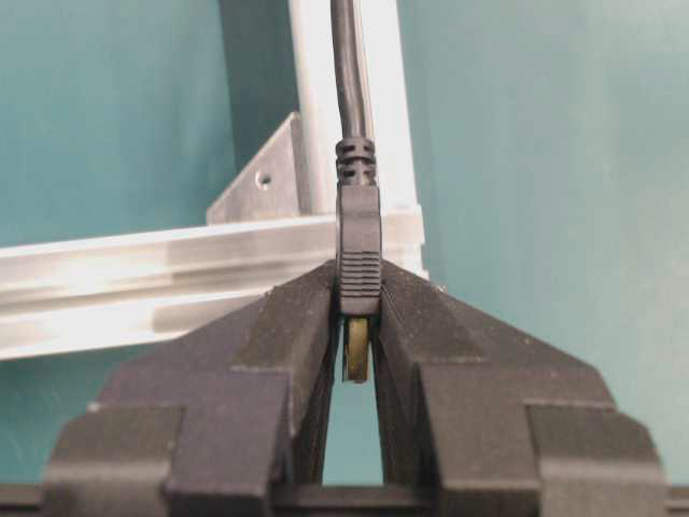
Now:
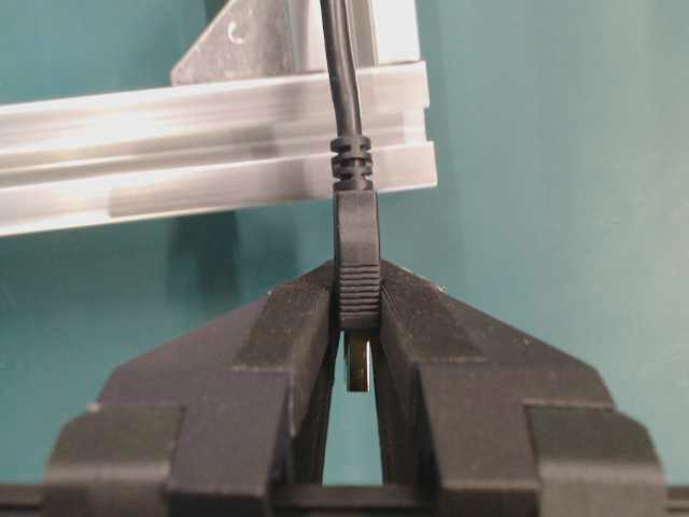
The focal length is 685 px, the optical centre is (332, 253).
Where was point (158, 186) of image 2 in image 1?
[193, 308]
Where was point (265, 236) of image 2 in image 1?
hidden
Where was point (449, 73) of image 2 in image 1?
[442, 208]
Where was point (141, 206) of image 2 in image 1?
[177, 325]
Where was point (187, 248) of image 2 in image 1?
hidden
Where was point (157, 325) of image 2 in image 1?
hidden
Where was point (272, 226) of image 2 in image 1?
hidden
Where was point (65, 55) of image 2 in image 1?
[112, 188]
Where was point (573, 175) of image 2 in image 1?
[550, 295]
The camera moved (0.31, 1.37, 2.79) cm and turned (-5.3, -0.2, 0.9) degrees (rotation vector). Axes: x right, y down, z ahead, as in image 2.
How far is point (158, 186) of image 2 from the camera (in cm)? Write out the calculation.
In image 1: (193, 308)
Lens distortion: small
Without the rotation = (193, 308) rotated by (5.3, 0.2, -0.9) degrees = (196, 247)
Parallax in y = 247 - 186 = 61 px
Pixels from centre = 247 - 253 = -6 px
Depth = (focal length * move down - pixels from centre * move ahead) / parallax = (685 * 1.37 - (-6) * 2.79) / 61 = (938.45 - (-16.74)) / 61 = 955.19 / 61 = 15.7 cm
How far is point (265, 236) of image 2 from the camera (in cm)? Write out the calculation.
In image 1: hidden, so can't triangulate
Estimated depth: about 18.6 cm
